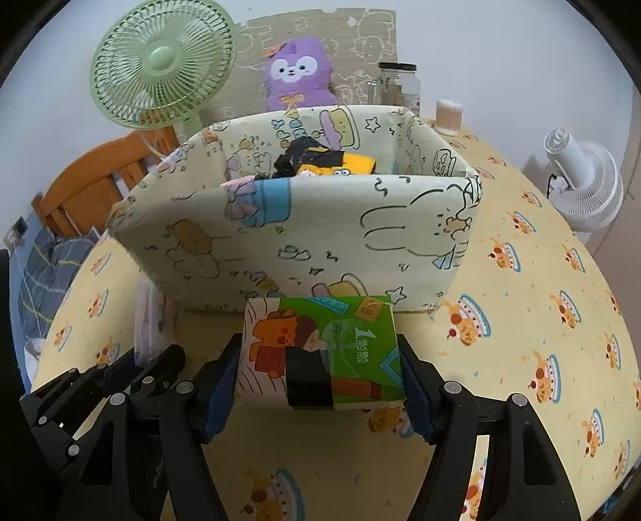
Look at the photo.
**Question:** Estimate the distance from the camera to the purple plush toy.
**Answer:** 0.341 meters

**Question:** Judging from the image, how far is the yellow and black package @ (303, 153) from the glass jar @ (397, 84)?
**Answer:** 0.322 meters

